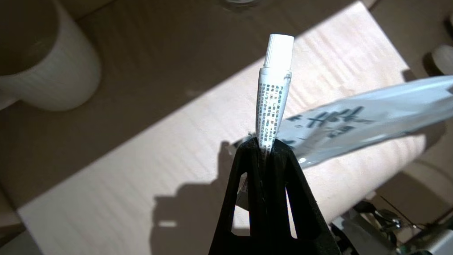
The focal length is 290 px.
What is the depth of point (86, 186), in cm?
30.8
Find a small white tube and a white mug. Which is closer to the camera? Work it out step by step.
Small white tube: at (274, 86), depth ~ 10.9 cm
White mug: at (19, 51), depth ~ 27.4 cm
Comparison: 10.9 < 27.4
Closer to the camera: small white tube
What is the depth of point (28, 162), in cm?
30.5
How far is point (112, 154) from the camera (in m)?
0.314
